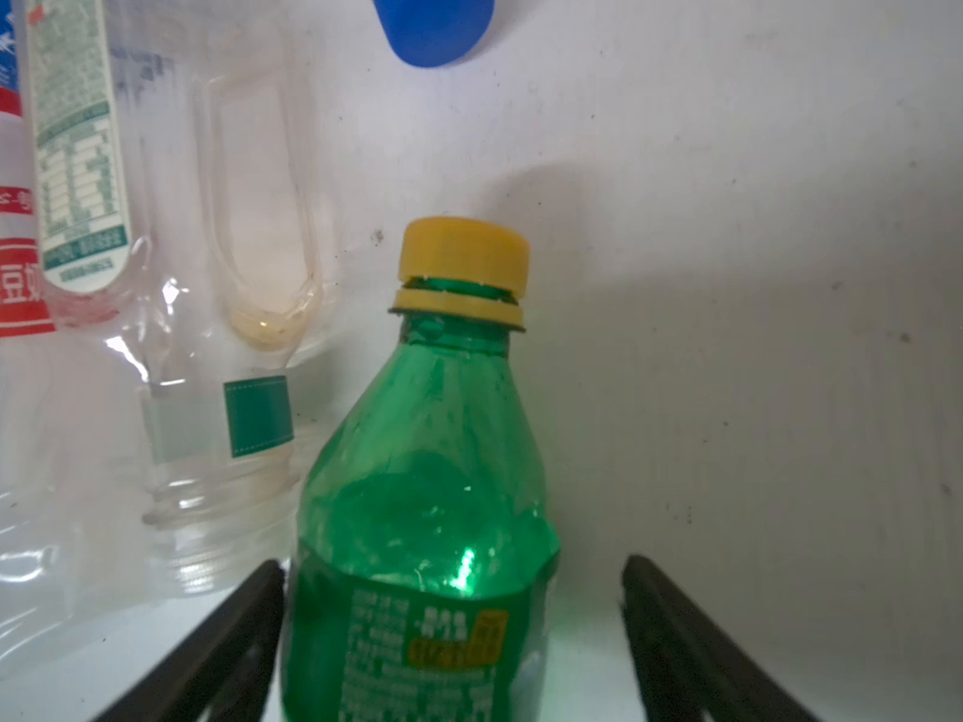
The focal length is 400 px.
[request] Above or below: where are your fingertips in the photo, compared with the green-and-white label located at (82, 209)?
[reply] Below.
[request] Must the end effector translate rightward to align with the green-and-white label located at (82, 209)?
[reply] No.
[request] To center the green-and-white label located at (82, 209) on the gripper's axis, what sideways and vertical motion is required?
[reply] Left 3.7 inches, up 2.9 inches.
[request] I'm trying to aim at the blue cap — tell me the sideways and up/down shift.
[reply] Left 0.2 inches, up 4.4 inches.
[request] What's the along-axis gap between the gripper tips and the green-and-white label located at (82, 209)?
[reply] 1.7 inches.
